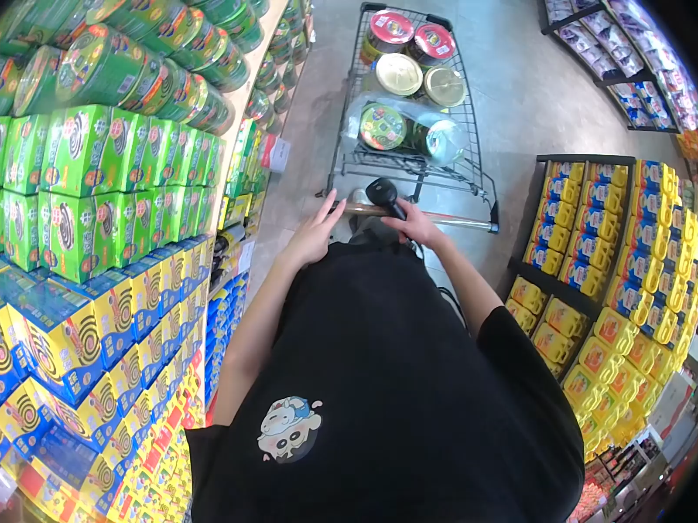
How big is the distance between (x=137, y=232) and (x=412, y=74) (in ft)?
2.681

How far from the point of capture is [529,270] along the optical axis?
1.602m

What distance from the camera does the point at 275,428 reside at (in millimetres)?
213

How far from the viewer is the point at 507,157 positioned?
156.1 cm

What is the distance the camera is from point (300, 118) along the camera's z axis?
1364 mm

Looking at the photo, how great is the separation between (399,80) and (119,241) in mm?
808

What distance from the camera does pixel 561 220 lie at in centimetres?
127.4

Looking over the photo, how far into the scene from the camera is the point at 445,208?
4.987 feet

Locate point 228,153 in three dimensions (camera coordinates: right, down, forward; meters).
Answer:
(-0.350, -0.329, 0.700)

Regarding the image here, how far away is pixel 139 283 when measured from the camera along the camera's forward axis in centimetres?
37.4

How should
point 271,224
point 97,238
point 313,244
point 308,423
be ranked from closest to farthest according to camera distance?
point 308,423
point 97,238
point 313,244
point 271,224

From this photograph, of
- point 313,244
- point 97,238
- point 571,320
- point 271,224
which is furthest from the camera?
point 271,224

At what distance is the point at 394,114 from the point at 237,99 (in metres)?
0.473

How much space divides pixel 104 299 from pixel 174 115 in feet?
1.327

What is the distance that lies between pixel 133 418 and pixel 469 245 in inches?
84.88

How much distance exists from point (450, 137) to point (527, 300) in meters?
1.326

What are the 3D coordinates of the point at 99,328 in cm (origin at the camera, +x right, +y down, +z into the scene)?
(-37.5, 9.9, 26.6)

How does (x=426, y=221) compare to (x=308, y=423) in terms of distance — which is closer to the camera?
(x=308, y=423)

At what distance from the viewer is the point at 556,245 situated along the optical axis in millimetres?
1298

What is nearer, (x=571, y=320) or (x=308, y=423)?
(x=308, y=423)

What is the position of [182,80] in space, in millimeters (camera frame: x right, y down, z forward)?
(-323, -376, 374)

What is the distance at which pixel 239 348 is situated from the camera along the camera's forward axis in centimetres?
39.3

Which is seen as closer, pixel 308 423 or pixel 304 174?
pixel 308 423
